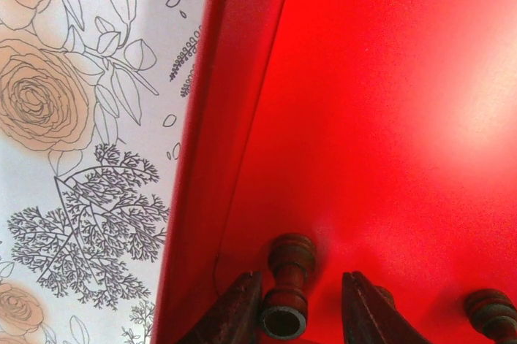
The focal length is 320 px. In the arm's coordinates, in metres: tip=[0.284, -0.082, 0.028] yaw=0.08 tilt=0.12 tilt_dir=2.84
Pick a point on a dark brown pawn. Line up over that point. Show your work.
Dark brown pawn: at (491, 310)
Going straight down, the gripper lands at: (301, 288)
Gap right in the image ≈ 0.063 m
Gap up in the image ≈ -0.016 m
Image right, in the arm's axes = (cos(yaw), sin(yaw)) = (cos(0.08), sin(0.08)) = (0.997, 0.080)
Image up, in the arm's axes = (-sin(yaw), cos(yaw)) = (-0.080, 0.997)
Move = gap right · image right + gap up · image up = 0.063 · (0.997, 0.080) + (-0.016) · (-0.080, 0.997) = (0.064, -0.011) m
Target = tip + move = (0.284, -0.082) + (0.064, -0.011) = (0.348, -0.093) m
Distance to move = √(0.064² + (-0.011)²) = 0.065 m
Lined up before the move (within 0.02 m)? 0.065 ≥ 0.02, so no
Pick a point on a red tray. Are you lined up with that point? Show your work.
Red tray: at (393, 134)
Going straight down, the gripper lands at: (301, 288)
Gap right in the image ≈ 0.027 m
Gap up in the image ≈ 0.043 m
Image right, in the arm's axes = (cos(yaw), sin(yaw)) = (cos(0.08), sin(0.08)) = (0.997, 0.080)
Image up, in the arm's axes = (-sin(yaw), cos(yaw)) = (-0.080, 0.997)
Move = gap right · image right + gap up · image up = 0.027 · (0.997, 0.080) + 0.043 · (-0.080, 0.997) = (0.023, 0.045) m
Target = tip + move = (0.284, -0.082) + (0.023, 0.045) = (0.307, -0.037) m
Distance to move = √(0.023² + 0.045²) = 0.051 m
Lined up (within 0.02 m)? 0.051 ≥ 0.02, so no
